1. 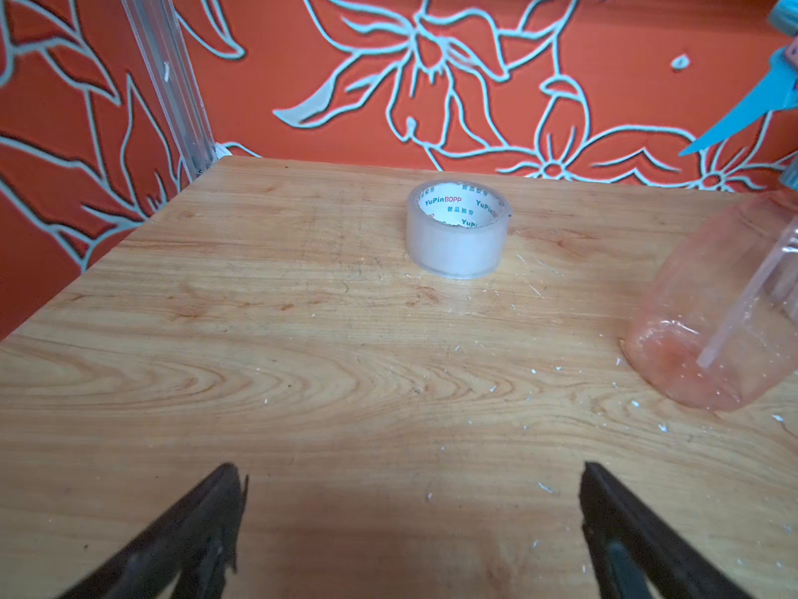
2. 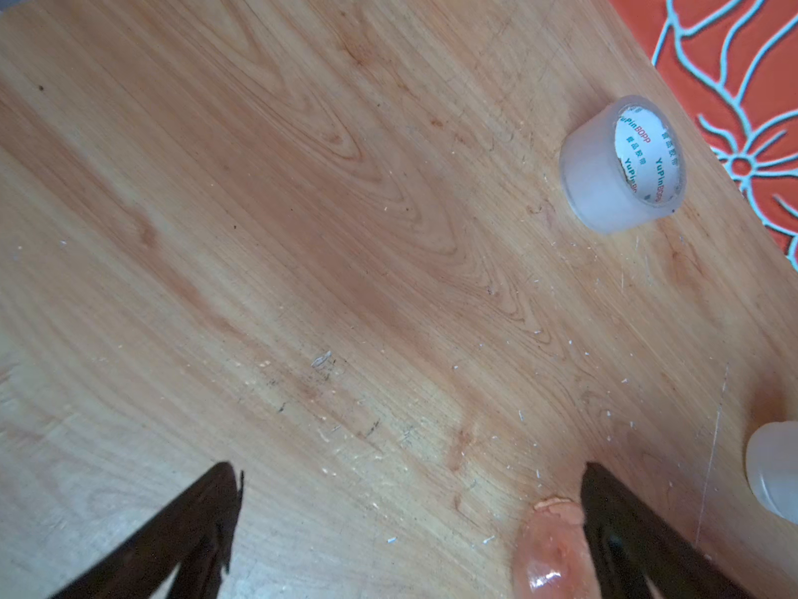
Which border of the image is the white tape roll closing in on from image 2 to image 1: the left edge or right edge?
Left edge
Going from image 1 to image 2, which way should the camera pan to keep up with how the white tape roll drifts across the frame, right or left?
Right
